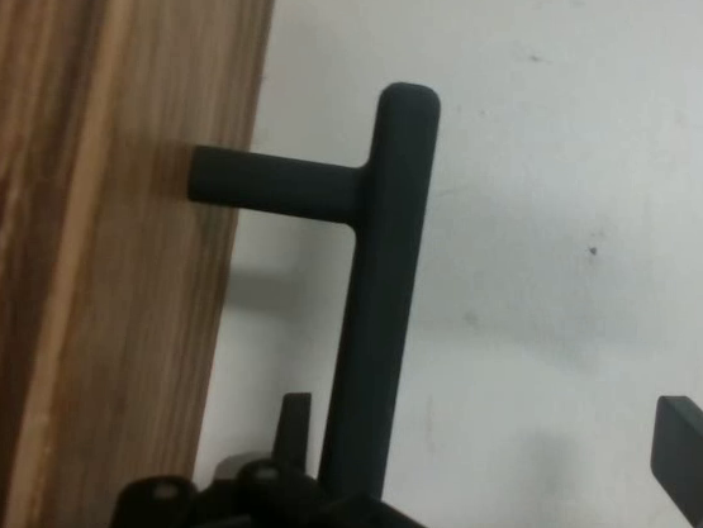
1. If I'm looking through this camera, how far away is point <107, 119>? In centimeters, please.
Depth: 12.8 centimeters.
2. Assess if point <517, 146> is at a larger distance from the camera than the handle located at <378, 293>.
yes
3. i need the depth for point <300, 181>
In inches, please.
It's about 7.1 inches away.
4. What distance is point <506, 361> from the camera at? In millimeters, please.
Approximately 245 millimeters.
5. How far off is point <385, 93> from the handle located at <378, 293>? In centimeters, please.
4.7 centimeters or so.
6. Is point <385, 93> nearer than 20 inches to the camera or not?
yes
